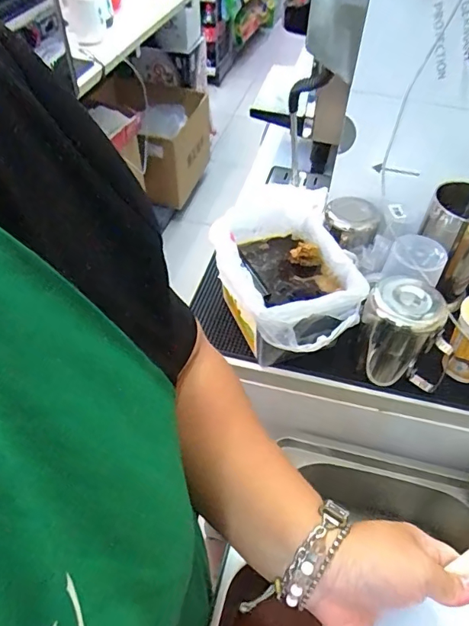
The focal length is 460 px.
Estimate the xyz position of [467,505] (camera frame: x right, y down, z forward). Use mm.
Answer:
(356, 294, 643)

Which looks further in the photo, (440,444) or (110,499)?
(440,444)

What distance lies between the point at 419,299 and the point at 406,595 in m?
0.402

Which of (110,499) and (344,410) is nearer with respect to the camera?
(110,499)

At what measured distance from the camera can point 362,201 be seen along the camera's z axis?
0.760m

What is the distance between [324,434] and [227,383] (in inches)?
15.13

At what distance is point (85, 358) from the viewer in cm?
20.1

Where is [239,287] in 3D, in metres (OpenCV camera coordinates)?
(0.008, -0.028, 0.579)

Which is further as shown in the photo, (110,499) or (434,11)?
(434,11)

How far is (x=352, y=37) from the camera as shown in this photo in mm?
633

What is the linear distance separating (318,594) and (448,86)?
2.160 ft

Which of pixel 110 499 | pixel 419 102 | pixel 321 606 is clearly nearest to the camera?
pixel 110 499

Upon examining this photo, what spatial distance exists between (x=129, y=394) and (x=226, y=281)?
0.386m

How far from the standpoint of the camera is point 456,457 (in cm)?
64.6

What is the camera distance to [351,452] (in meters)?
0.677

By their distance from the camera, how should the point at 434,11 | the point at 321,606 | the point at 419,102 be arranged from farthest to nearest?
the point at 419,102 > the point at 434,11 > the point at 321,606

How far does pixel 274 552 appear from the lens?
0.272 metres

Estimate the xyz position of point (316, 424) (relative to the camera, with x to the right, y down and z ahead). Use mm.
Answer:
(128, 175, 683)

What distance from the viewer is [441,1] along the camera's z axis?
23.95 inches

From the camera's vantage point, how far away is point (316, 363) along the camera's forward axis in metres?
0.665

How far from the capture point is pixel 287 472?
11.88 inches

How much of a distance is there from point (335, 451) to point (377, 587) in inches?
17.68

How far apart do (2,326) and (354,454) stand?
0.613m
